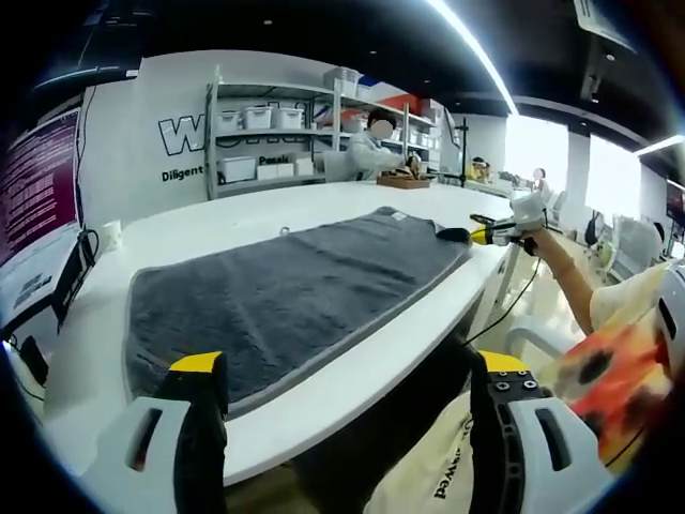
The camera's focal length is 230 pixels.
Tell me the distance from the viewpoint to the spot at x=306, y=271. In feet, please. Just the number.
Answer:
1.1
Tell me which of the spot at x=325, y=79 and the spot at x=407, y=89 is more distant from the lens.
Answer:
spot at x=407, y=89
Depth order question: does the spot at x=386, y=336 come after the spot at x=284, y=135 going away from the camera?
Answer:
No
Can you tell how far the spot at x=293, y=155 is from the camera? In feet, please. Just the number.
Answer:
9.1
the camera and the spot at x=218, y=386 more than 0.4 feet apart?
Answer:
No
